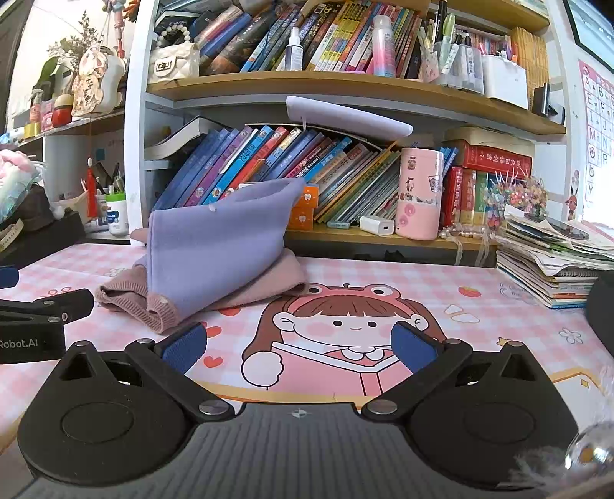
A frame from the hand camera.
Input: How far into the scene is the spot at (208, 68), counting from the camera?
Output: Seen from the camera, the spot at (208, 68) lies at a depth of 48.6 cm.
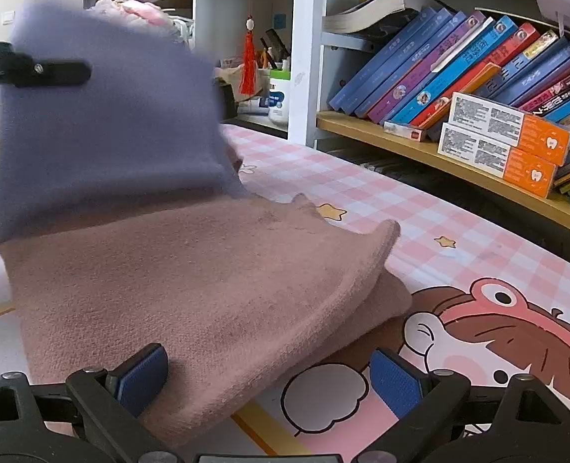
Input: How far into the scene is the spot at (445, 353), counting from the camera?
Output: Seen from the camera, the spot at (445, 353) lies at a depth of 18.9 cm.
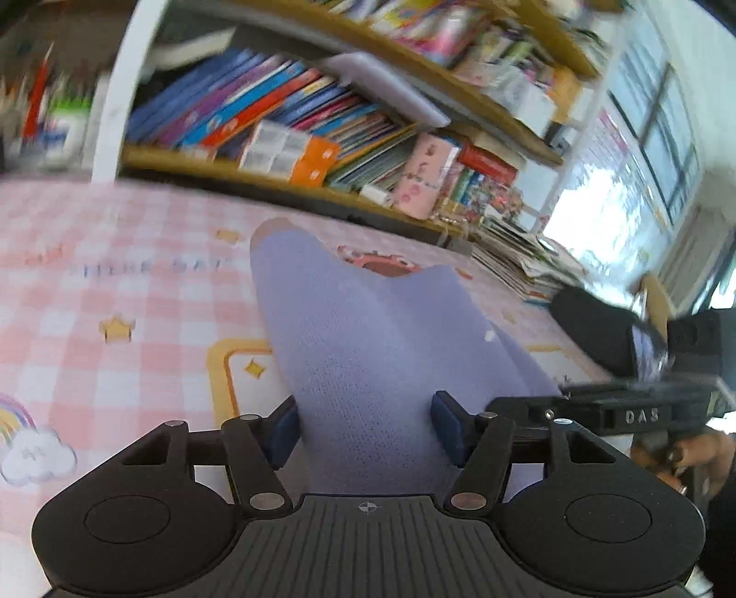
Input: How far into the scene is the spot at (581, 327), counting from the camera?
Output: Seen from the camera, the spot at (581, 327) lies at a depth of 56.3 cm.
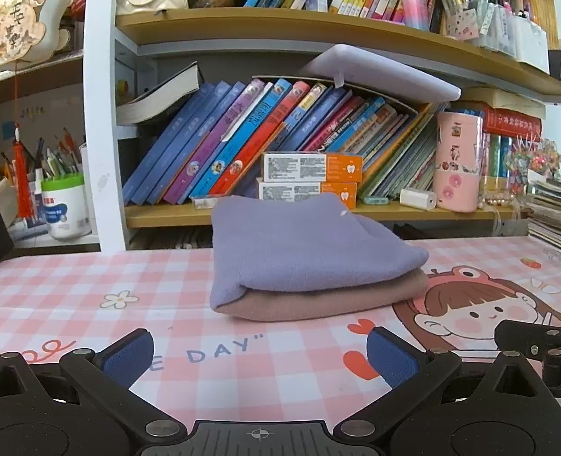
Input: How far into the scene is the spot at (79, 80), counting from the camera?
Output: Seen from the camera, the spot at (79, 80) lies at a depth of 57.1 cm.
